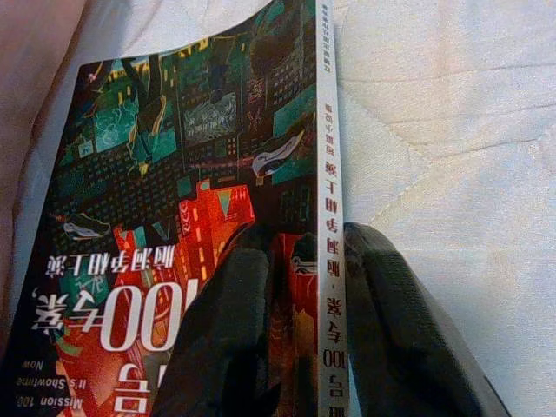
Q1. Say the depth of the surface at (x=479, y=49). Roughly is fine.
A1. 0.14 m

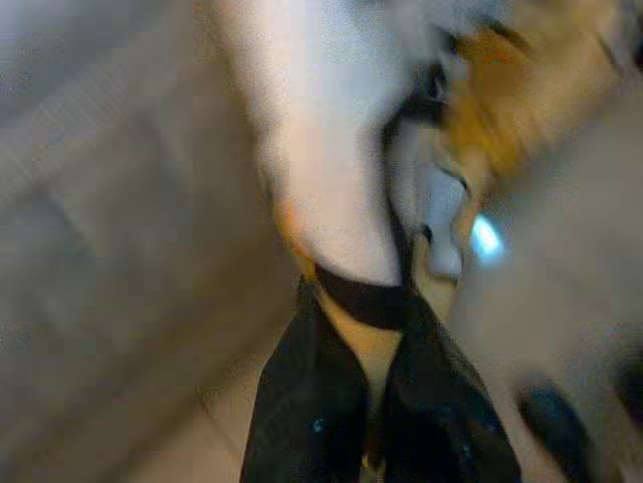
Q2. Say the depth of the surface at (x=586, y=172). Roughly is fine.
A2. 0.85 m

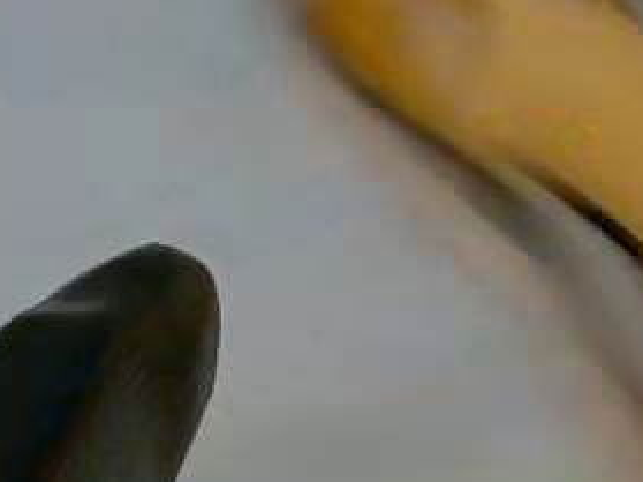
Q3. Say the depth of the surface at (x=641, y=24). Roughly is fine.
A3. 0.43 m

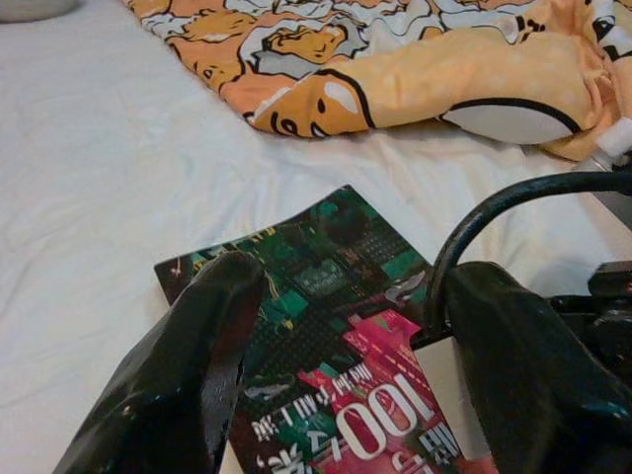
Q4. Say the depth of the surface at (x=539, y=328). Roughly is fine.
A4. 0.07 m

